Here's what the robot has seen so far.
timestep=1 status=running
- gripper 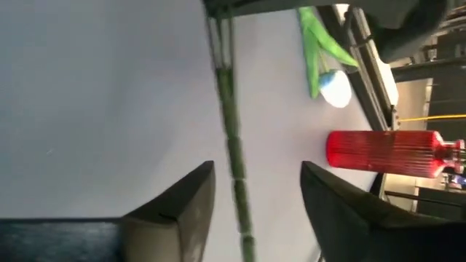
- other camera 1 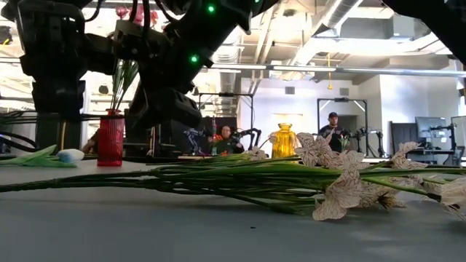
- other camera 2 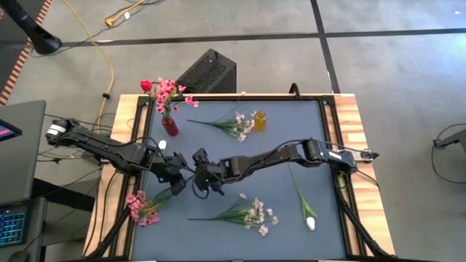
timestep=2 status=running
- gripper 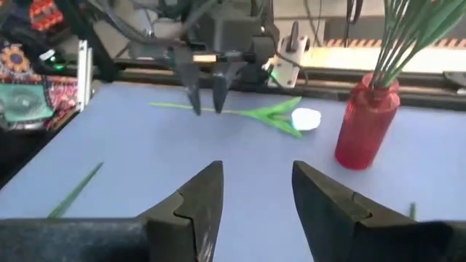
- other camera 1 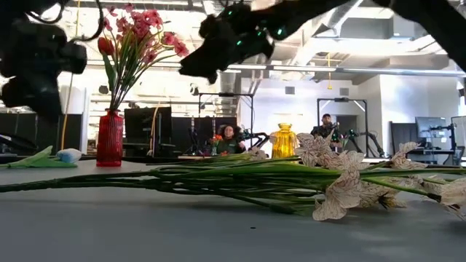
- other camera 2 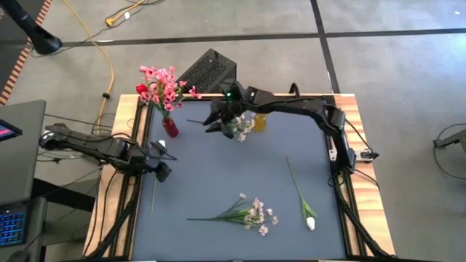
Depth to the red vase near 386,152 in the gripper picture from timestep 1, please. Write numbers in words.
Twenty-six centimetres
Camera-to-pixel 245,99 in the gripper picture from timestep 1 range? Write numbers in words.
Twenty centimetres
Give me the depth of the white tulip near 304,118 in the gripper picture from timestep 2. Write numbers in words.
Thirty-six centimetres
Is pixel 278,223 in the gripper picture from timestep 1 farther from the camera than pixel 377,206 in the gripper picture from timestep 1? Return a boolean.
True
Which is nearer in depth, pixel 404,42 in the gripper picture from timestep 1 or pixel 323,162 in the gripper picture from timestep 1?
Pixel 404,42 in the gripper picture from timestep 1
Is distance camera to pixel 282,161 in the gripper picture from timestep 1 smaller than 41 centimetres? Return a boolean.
True
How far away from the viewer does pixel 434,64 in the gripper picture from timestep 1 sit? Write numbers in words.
One hundred ninety centimetres
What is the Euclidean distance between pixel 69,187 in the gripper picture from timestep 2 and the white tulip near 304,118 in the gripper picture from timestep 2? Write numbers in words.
Thirty-nine centimetres
